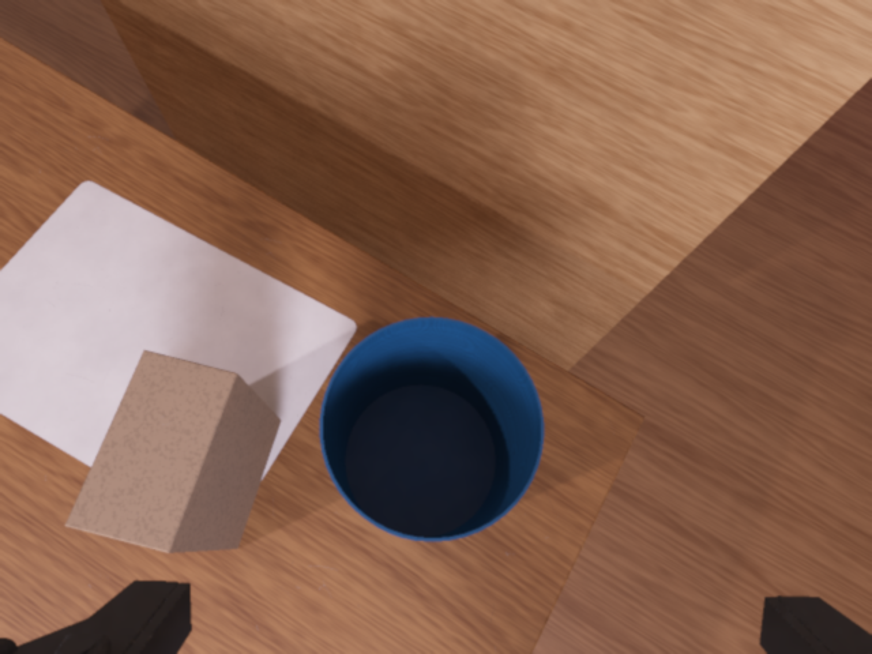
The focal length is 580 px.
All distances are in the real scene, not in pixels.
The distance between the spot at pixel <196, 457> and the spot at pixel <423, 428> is 20.0 centimetres.
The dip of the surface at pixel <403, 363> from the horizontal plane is 90 degrees.
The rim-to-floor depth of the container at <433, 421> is 15.4 centimetres.
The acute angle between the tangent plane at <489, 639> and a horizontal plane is 0 degrees.
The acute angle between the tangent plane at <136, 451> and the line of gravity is 90 degrees.
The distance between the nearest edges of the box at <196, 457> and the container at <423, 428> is 5.6 centimetres.
